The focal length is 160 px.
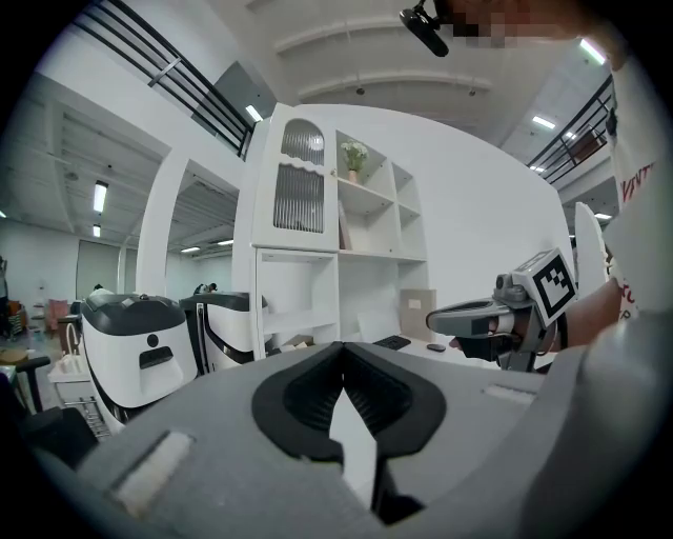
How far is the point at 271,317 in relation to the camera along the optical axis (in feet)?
1.948

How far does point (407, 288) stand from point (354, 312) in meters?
0.382

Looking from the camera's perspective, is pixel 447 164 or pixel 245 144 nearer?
pixel 447 164

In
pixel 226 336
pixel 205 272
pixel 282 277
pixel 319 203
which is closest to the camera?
pixel 319 203

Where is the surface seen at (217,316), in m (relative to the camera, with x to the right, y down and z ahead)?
(-0.830, 0.339, 0.895)

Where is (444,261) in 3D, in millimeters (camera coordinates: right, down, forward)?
(688, -33, 930)

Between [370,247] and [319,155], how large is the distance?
1.995 feet

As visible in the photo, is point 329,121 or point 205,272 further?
point 205,272

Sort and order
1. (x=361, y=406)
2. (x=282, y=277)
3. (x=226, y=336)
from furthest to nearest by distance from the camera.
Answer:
(x=282, y=277), (x=226, y=336), (x=361, y=406)

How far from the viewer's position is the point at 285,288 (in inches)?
54.73

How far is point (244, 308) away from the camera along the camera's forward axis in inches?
39.17

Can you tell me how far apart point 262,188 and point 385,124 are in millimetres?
1592

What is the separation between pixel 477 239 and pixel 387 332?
0.859 meters

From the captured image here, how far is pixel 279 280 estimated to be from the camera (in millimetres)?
1419

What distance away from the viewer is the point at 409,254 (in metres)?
1.054

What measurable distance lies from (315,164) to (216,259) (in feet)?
18.812

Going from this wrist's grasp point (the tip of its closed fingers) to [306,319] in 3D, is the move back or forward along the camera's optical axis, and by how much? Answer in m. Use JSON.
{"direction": "forward", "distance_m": 0.459}

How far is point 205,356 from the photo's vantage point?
0.842m

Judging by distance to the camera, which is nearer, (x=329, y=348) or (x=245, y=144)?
(x=329, y=348)

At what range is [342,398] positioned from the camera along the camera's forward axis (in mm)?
452

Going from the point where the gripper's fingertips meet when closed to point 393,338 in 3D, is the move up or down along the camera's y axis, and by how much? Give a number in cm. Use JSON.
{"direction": "down", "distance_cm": 39.7}

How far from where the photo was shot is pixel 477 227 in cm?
83.9

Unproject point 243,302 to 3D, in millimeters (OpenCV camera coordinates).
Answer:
(-685, 258, 1017)

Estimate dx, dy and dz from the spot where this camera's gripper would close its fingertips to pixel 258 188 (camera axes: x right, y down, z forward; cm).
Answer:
(-26.4, -29.8, 32.9)

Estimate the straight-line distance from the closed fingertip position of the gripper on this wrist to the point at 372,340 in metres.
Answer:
0.895

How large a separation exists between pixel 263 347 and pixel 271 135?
739mm

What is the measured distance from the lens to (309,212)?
21.30 inches
